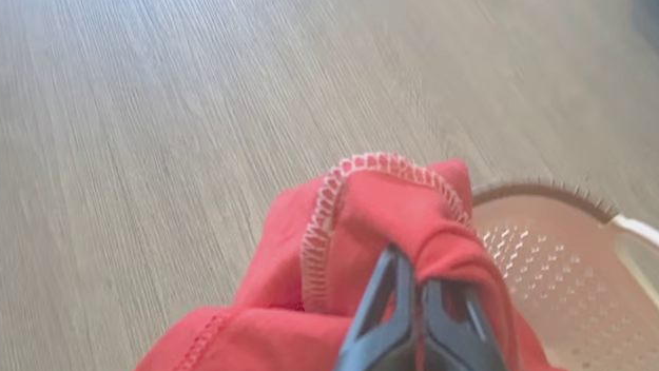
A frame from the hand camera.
The camera is separated from the spot at (x=286, y=144) by fifty-three centimetres.
The distance between the lens and the spot at (x=302, y=149) is fifty-three centimetres.
Weighing the spot at (x=625, y=14) against the spot at (x=96, y=328) for camera distance, the nearer is the spot at (x=96, y=328).
From the look of it, the spot at (x=503, y=227) is thirty-three centimetres from the camera.
Seen from the camera, the spot at (x=204, y=229) lies at a depth of fifty centimetres.
From the look of it, the spot at (x=413, y=56) is fifty-seven centimetres from the camera.
The segment joining the spot at (x=302, y=149) and the spot at (x=204, y=229) has a length of twelve centimetres.
distance from the spot at (x=503, y=227) to the spot at (x=413, y=56) is roughly thirty centimetres
